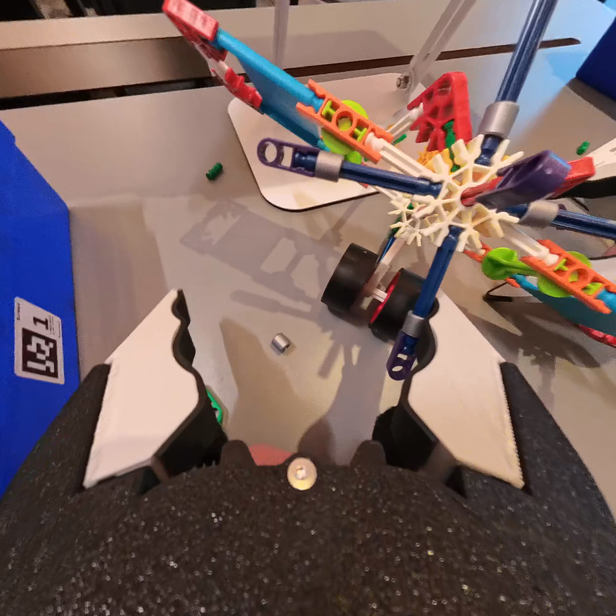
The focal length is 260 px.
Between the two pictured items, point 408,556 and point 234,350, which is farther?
point 234,350

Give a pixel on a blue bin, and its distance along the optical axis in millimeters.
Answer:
[33,250], 145 millimeters

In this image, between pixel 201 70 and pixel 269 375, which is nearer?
pixel 269 375

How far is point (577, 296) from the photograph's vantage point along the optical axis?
0.099 metres

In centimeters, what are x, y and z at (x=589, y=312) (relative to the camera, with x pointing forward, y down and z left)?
(14.5, 0.3, -15.8)

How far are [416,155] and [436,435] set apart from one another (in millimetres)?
269

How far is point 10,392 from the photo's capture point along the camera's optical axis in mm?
105

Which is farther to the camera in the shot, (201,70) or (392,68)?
(392,68)

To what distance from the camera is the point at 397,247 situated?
152 millimetres

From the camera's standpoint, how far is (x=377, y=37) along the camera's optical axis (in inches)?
13.70

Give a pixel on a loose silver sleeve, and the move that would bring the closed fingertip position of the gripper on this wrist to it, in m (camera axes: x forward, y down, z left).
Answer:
[281,343], offset (0.009, 0.038, 0.017)

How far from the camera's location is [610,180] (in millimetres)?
181

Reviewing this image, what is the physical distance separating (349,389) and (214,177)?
207 mm

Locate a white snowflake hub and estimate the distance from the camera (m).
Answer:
(456,196), 0.088 m

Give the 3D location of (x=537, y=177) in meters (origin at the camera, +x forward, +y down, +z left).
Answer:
(0.064, -0.032, -0.056)

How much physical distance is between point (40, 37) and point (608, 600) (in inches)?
22.15

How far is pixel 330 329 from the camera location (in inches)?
6.93

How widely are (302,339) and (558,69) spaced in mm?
507

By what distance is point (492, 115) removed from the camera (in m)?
0.086

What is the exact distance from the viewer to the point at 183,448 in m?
0.064
